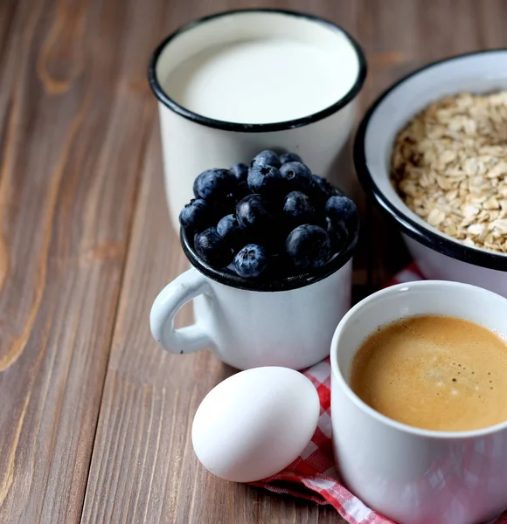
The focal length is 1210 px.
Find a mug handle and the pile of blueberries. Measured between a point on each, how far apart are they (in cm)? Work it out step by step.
Mug handle: pixel (170, 310), depth ≈ 49.3 cm
Pile of blueberries: pixel (267, 217), depth ≈ 48.1 cm
Offset in the image plane ≈ 5.4 cm
Depth offset = 49.3 - 48.1 = 1.2 cm
Total distance = √(offset in the image plane² + depth offset²) = √(5.4² + 1.2²) = 5.5 cm
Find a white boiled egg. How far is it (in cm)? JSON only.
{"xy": [255, 423], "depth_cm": 45.8}
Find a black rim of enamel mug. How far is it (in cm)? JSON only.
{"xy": [242, 126], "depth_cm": 52.1}
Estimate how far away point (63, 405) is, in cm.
51.6
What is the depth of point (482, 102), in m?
0.593
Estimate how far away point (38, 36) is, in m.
0.736
